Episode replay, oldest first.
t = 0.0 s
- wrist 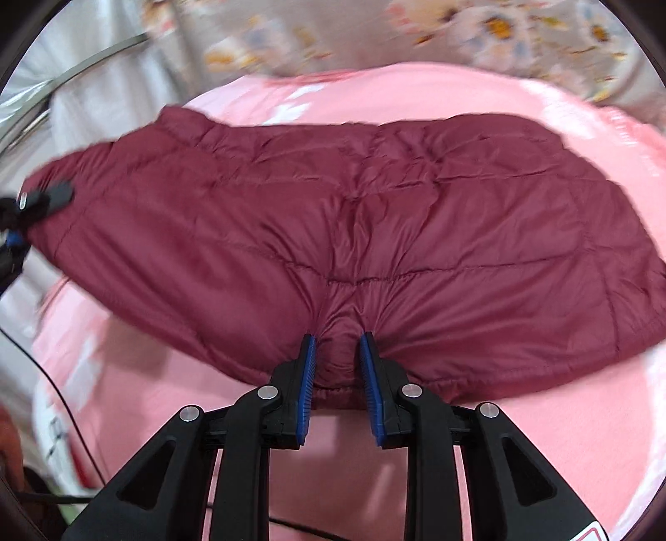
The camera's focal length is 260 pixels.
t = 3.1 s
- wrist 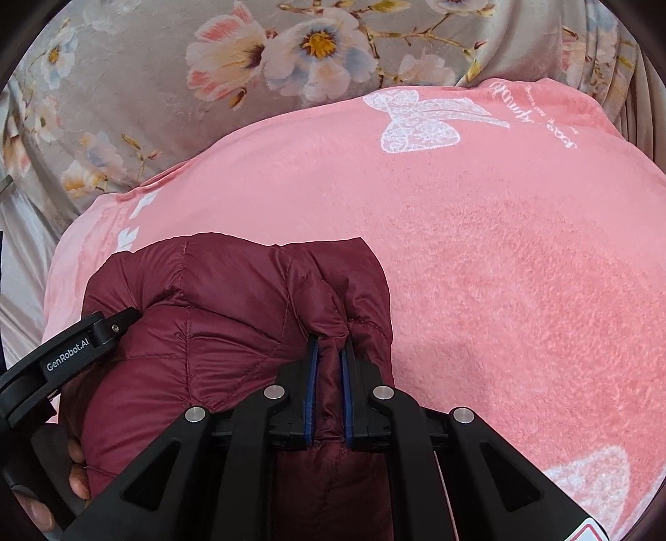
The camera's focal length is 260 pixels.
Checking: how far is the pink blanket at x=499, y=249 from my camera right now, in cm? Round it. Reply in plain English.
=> About 16 centimeters.
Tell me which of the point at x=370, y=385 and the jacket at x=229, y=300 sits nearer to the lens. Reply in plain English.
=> Going with the point at x=370, y=385.
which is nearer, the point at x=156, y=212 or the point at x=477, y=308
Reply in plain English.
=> The point at x=477, y=308 is nearer the lens.
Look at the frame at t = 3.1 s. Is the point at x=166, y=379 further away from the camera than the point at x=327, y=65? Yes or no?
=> No.
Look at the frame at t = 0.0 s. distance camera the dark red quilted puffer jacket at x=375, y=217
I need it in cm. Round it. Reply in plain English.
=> Roughly 15 centimeters.
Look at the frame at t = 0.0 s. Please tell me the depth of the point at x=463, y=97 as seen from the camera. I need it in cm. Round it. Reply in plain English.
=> Somewhere near 34 centimeters.
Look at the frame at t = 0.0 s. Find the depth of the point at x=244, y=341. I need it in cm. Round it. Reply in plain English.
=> It's roughly 12 centimeters from the lens.
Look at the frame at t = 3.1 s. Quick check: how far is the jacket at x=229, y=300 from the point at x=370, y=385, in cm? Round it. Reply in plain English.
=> Somewhere around 8 centimeters.
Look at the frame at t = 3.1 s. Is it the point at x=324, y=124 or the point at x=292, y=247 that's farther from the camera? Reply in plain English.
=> The point at x=324, y=124 lies farther out.
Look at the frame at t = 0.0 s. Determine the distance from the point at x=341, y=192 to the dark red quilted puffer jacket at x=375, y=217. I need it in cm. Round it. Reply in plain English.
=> Straight line: 4 centimeters.
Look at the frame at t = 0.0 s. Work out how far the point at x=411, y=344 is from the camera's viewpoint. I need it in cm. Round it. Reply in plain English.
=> That's 12 centimeters.
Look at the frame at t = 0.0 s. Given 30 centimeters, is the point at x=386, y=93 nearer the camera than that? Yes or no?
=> No.
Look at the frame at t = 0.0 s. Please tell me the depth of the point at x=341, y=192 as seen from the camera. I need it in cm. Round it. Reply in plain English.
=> About 17 centimeters from the camera.
